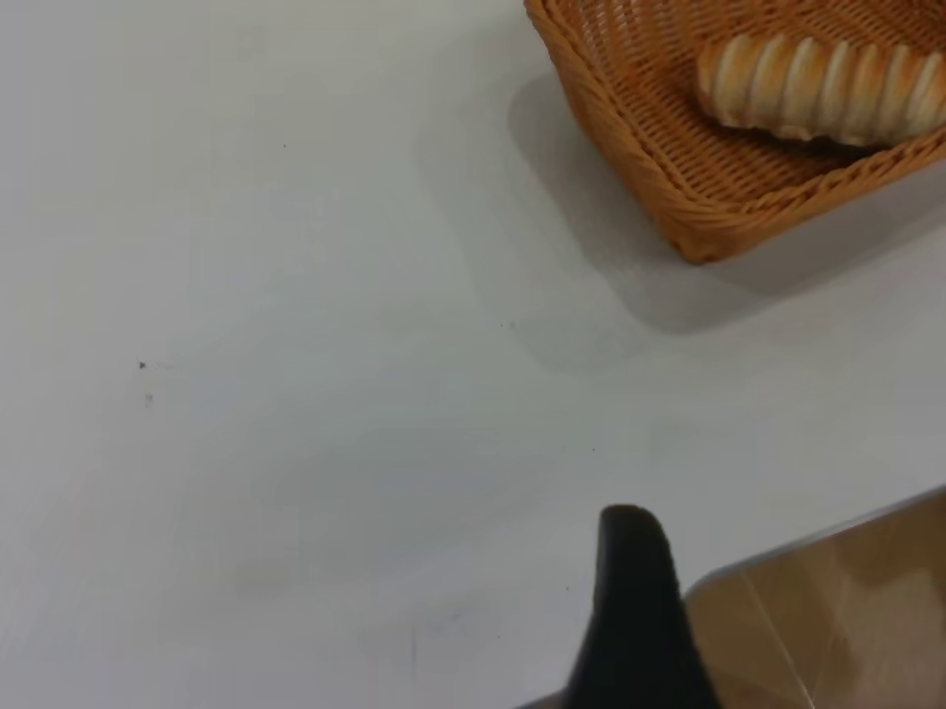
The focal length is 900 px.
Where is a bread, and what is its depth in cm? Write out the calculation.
Location: (821, 89)
Edge pixels: (817, 137), (825, 44)
Size in the image = √((825 - 817)² + (137 - 44)²) = 93 px
True size ≈ 4.8 cm
Depth = focal length · true size / size in the image = 900 · 4.8 / 93 = 46.5 cm
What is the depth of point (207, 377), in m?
0.48
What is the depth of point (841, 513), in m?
0.44
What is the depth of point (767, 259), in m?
0.51
